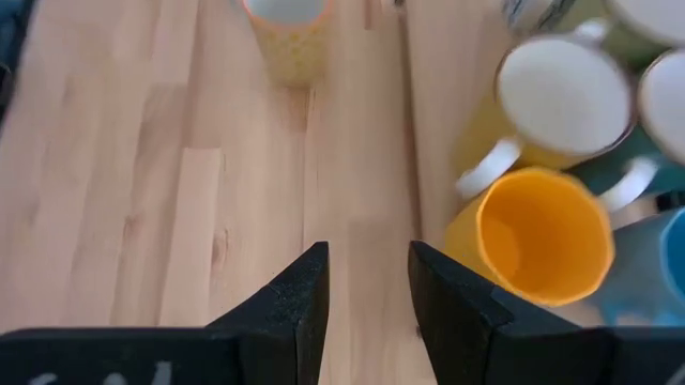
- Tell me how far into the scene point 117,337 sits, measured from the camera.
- Approx. 35 millimetres.
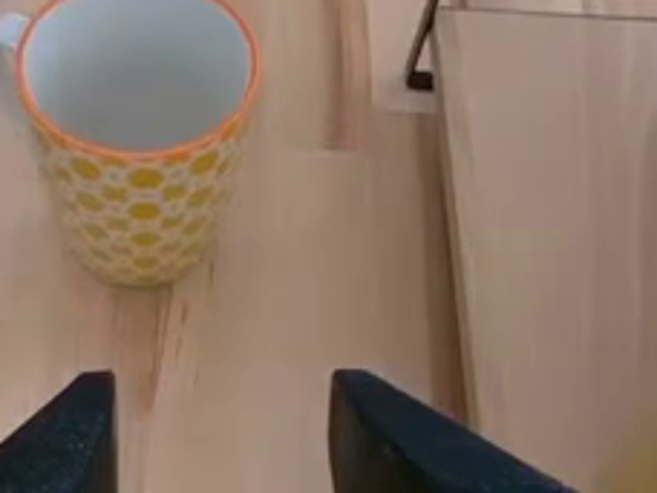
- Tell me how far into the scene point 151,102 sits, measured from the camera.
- Approx. 371 millimetres.
